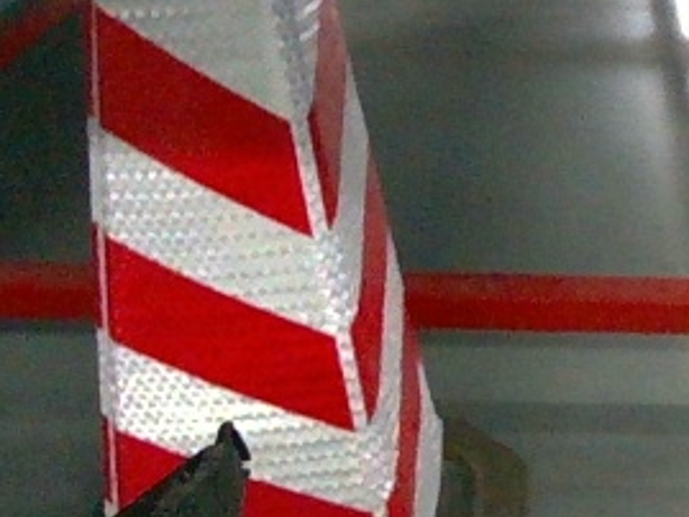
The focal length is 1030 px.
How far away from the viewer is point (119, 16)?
0.549 m

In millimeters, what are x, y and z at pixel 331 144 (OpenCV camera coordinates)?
(-6, -64, 590)

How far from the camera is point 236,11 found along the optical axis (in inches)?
21.18

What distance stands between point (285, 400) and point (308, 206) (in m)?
0.128

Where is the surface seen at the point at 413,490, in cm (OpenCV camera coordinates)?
(4.9, 16.0, 71.5)

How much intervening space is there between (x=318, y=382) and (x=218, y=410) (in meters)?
0.063

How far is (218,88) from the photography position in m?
0.555

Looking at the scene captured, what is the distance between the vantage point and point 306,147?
1.850ft

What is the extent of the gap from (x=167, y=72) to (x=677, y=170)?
1.004m

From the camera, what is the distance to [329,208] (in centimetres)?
58.3

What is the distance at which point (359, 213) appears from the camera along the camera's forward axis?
645 millimetres

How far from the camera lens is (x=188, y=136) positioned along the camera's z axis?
1.864 ft

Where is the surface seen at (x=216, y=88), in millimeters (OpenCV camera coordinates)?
(-64, -89, 555)

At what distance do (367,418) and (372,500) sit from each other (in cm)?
6.1

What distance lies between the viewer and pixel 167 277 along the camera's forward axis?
1.989 ft

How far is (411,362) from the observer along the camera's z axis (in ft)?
2.387
